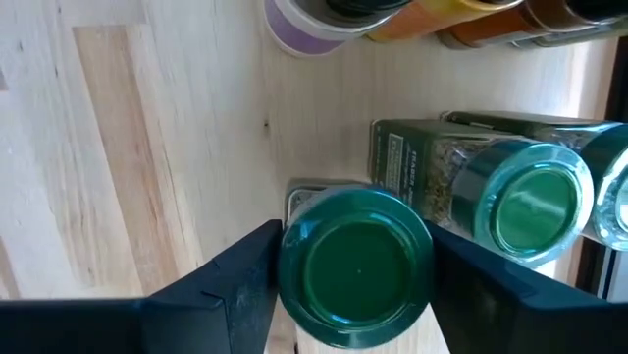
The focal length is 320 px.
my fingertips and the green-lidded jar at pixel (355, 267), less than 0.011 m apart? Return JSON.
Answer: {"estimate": false}
